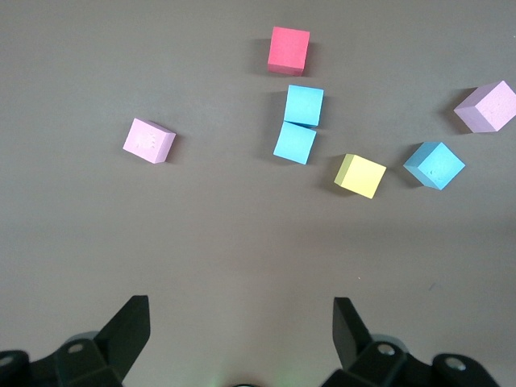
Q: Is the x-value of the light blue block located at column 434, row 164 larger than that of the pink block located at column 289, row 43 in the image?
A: yes
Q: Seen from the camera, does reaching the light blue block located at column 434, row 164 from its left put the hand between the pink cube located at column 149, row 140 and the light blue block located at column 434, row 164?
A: yes
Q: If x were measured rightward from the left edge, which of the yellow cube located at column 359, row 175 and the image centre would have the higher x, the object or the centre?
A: the object
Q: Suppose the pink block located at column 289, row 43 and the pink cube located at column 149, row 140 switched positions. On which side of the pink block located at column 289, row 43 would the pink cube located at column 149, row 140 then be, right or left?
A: right
